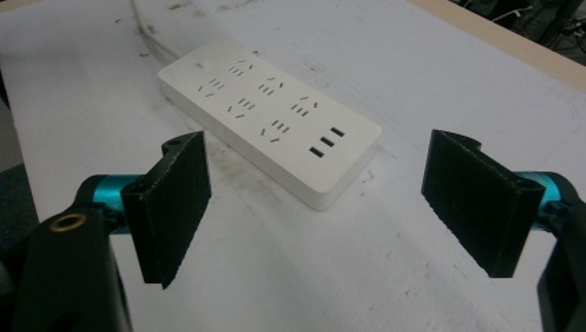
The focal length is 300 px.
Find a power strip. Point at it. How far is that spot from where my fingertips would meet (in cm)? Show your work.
Where the fingertips would meet: at (316, 183), depth ≈ 11.2 cm
Power strip: at (300, 134), depth ≈ 25.1 cm
Ahead = object depth - fingertip depth = 25.1 - 11.2 = 13.9 cm
Right of the fingertips ≈ -0.2 cm
Down from the fingertips ≈ -3.2 cm
Total distance = √(ahead² + right² + down²) = √(13.9² + (-0.2)² + (-3.2)²) = 14.3 cm
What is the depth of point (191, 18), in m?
0.413
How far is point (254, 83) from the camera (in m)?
0.288
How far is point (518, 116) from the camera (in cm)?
30.0
